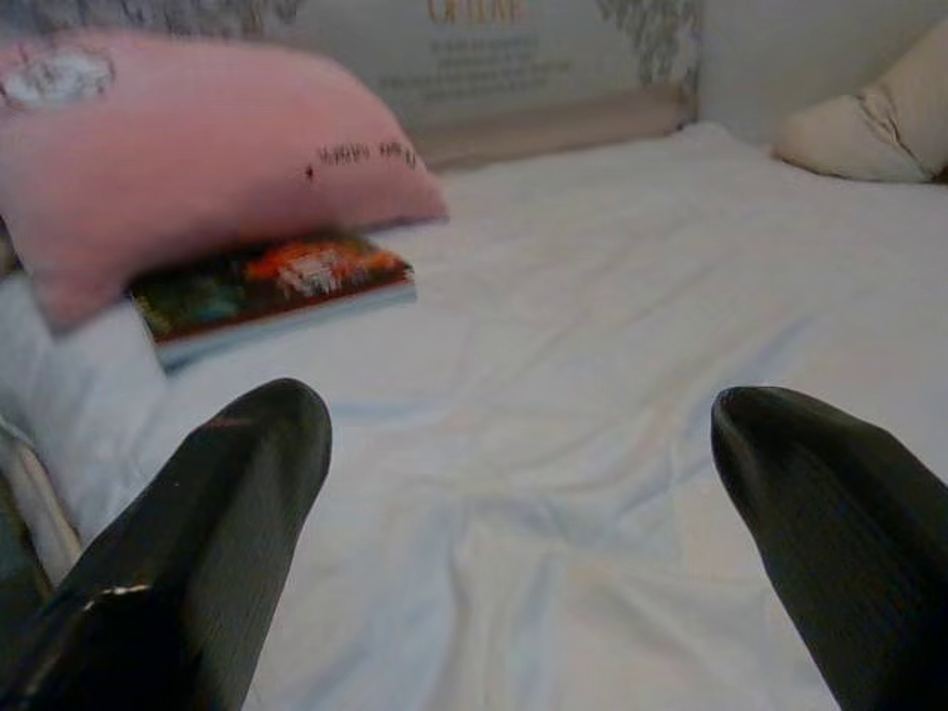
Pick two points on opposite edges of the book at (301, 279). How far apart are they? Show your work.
Real span: about 20.4 cm
Edges: (146, 324), (395, 253)
Span in pixels = sqrt((395 - 146)^2 + (324 - 253)^2) = 259 px
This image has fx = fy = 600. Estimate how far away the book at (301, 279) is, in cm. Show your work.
Distance from the camera = focal length * real span / span in pixels = 600 * 20.4 / 259 = 47.3 cm
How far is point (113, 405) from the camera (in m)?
0.406
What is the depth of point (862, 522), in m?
0.066
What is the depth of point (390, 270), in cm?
50.1
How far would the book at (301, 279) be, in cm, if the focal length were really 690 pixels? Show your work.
Distance from the camera = focal length * real span / span in pixels = 690 * 20.4 / 259 = 54.3 cm
